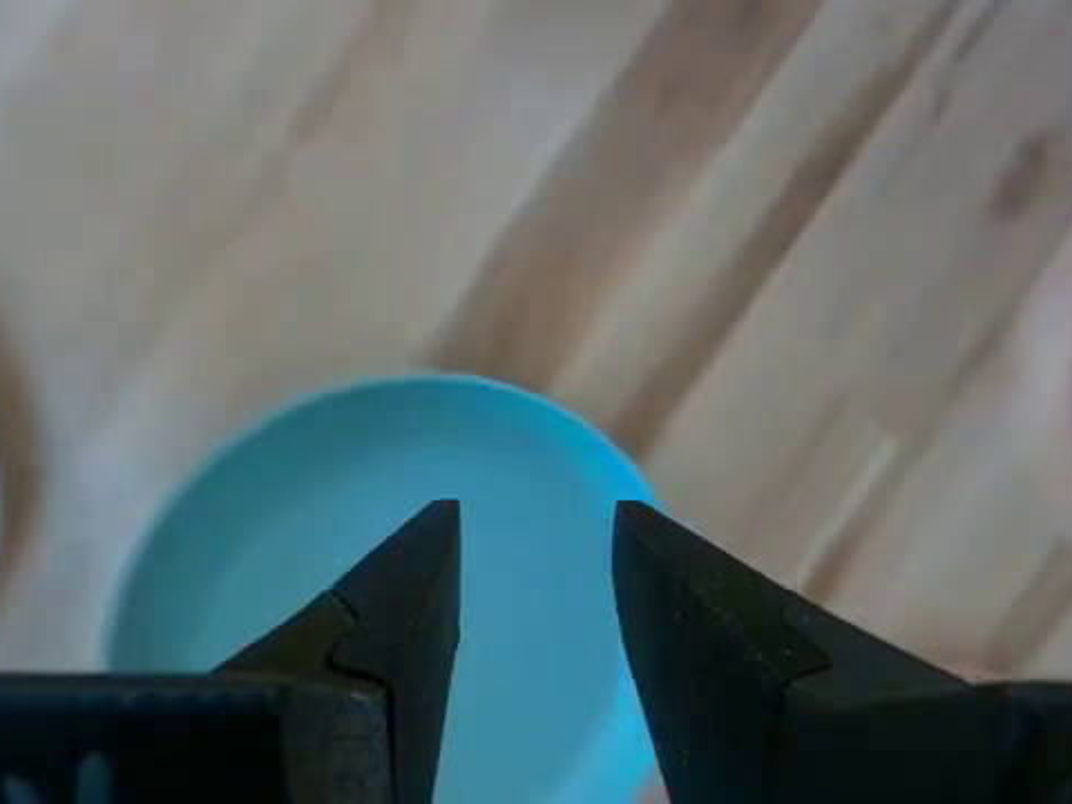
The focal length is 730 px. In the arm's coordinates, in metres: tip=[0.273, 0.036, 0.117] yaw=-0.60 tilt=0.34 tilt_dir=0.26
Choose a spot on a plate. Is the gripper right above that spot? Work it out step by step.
Plate: pixel (398, 443)
Spot straight below the gripper: (427, 432)
Error right in the image: about -0.009 m
Error up in the image: about -0.003 m
Image right, in the arm's axes = (cos(yaw), sin(yaw)) = (cos(-0.60), sin(-0.60)) = (0.825, -0.565)
Image up, in the arm's axes = (-sin(yaw), cos(yaw)) = (0.565, 0.825)
Move = error right * image right + error up * image up = -0.009 * (0.825, -0.565) + (-0.003) * (0.565, 0.825) = (-0.009, 0.003) m
New position = tip + move = (0.273, 0.036) + (-0.009, 0.003) = (0.264, 0.039) m
Length of the move = sqrt((-0.009)^2 + 0.003^2) = 0.009 m
Lined up (within 0.02 m)? 0.009 < 0.02, so yes
